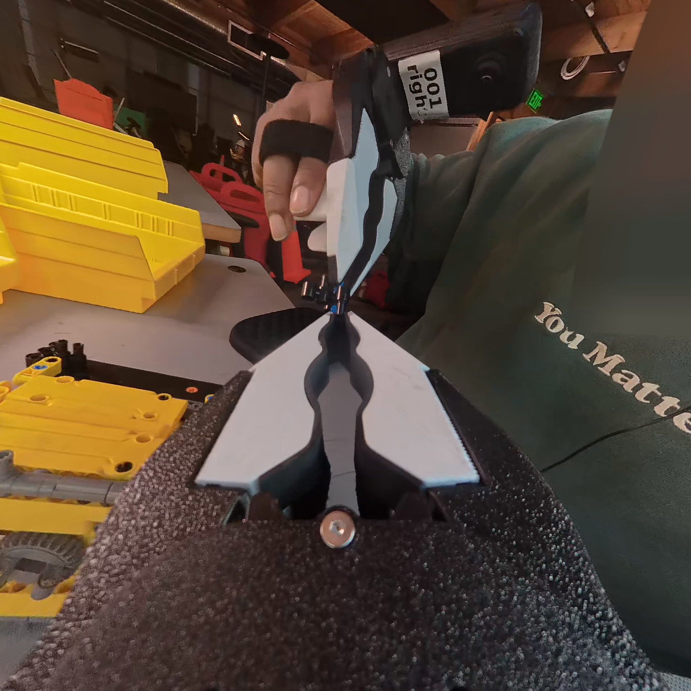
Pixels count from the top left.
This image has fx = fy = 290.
what is distance of the spot at (17, 546) to the camera
Answer:
110 mm
Which of the spot at (319, 629) or the spot at (141, 81) is the shorter distance from the camera?
Answer:
the spot at (319, 629)
From where the camera is, is the spot at (276, 66) the more distant one compared to the spot at (383, 210)? Answer yes or no.
Answer:
yes
Identify whichever of the spot at (359, 337) and the spot at (88, 58) lies farther from the camera.
Answer:
the spot at (88, 58)
Could you tell me how far apart the spot at (383, 210) and the spot at (319, 629) really are?
Answer:
198 mm
Report the point-to-point distance between the spot at (88, 58) and the spot at (276, 66).
Answer:
2478 mm
